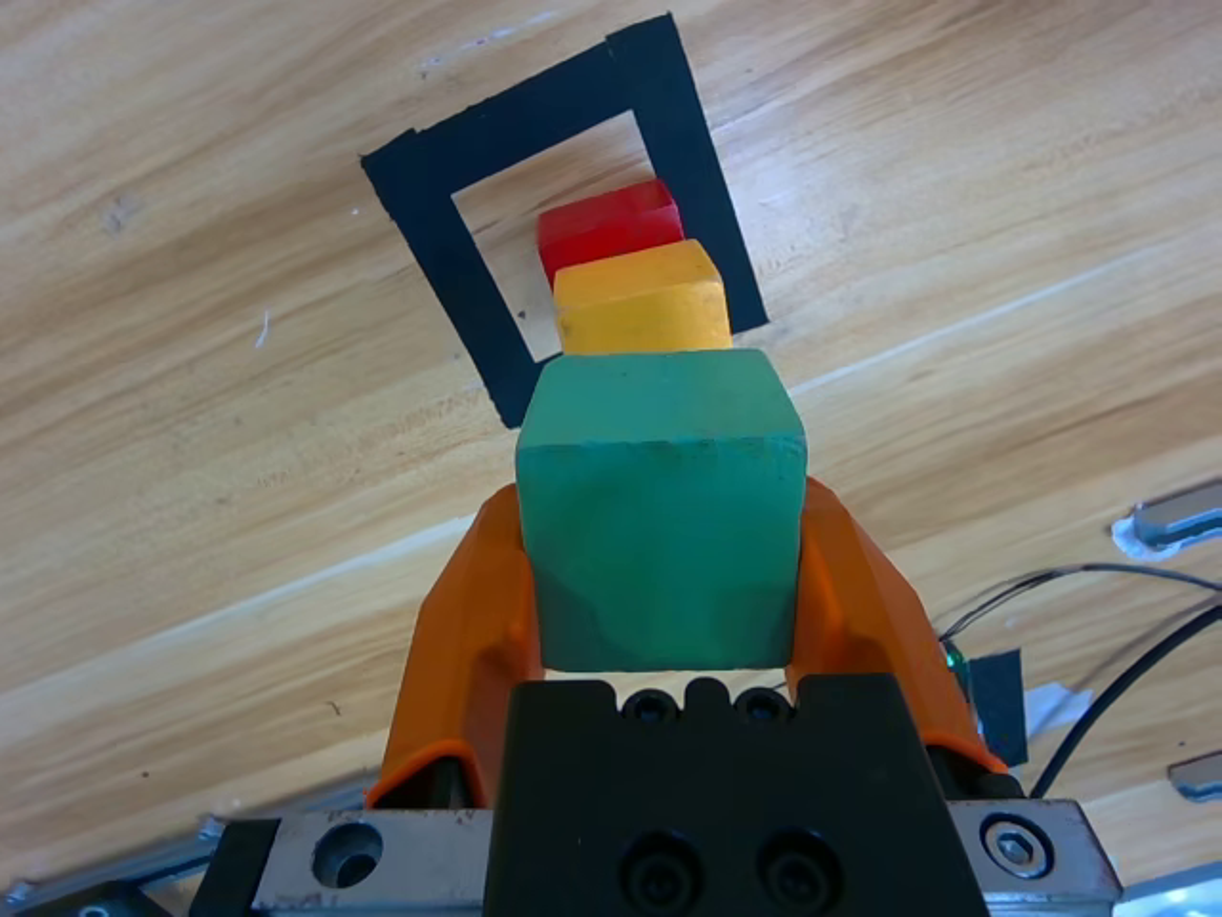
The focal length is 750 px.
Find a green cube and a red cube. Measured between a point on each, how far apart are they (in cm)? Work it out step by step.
Green cube: pixel (659, 516), depth: about 11.5 cm
Red cube: pixel (608, 226), depth: about 20.6 cm
Difference in the image plane: about 7.4 cm
Depth difference = 20.6 - 11.5 = 9.1 cm
Straight-line distance = sqrt(difference in the image plane^2 + depth difference^2) = sqrt(7.4^2 + 9.1^2) = 11.7 cm
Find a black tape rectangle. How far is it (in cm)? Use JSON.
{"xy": [432, 182], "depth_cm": 23.5}
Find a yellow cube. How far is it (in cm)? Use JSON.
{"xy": [640, 300], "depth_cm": 17.6}
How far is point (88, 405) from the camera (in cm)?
26.6
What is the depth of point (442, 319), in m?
0.26
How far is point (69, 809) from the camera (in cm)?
37.1
